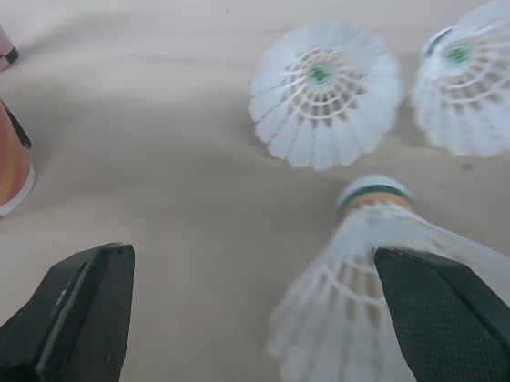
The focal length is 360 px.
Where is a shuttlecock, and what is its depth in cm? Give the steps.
Position in the image: (326, 88)
Edges: (252, 96), (402, 96)
Apparent size = 402 - 252 = 150 px
Real size ~ 8.0 cm
Distance from the camera = focal length * real size / apparent size = 360 * 8.0 / 150 = 19.2 cm
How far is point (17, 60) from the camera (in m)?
0.389
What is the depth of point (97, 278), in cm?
7.1
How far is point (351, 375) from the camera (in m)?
0.104
